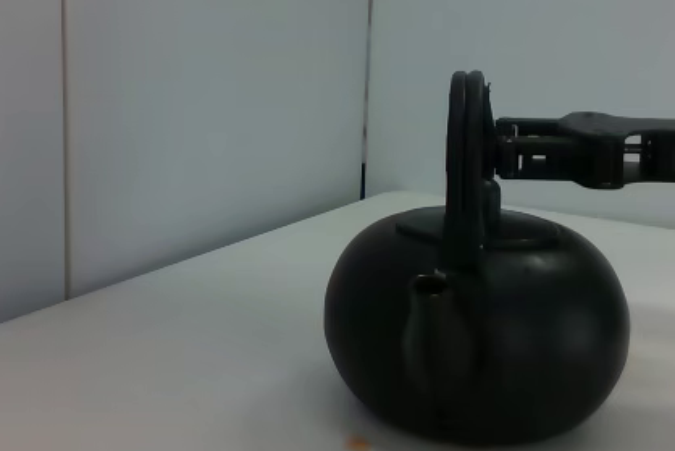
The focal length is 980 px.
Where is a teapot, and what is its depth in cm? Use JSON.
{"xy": [475, 319], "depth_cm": 38.7}
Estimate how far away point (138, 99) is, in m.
0.654
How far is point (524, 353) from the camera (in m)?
0.390
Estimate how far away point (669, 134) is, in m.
0.412
